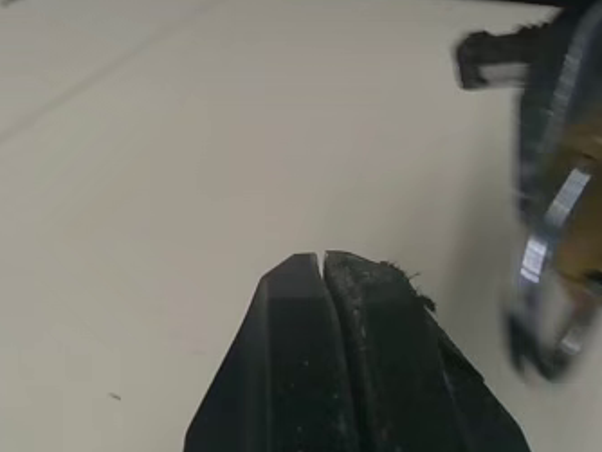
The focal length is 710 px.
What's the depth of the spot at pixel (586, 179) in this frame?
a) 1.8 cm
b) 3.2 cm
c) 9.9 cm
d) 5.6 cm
c) 9.9 cm
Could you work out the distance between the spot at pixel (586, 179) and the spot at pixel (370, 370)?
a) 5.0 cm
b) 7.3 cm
a) 5.0 cm
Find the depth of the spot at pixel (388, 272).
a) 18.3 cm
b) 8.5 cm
b) 8.5 cm
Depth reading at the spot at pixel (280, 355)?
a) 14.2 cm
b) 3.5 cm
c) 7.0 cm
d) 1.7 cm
c) 7.0 cm
